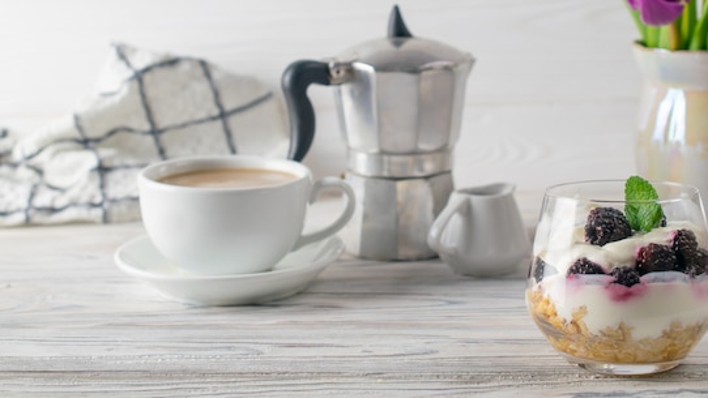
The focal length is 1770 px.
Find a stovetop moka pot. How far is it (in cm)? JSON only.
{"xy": [389, 132], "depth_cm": 125.6}
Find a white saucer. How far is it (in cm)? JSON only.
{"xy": [226, 286], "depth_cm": 114.0}
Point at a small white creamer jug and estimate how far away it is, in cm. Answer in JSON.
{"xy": [481, 231], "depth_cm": 121.2}
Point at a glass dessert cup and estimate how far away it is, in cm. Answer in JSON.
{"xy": [622, 277], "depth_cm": 99.7}
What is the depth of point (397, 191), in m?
1.262
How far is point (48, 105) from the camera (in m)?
1.587
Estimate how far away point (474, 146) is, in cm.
158.5
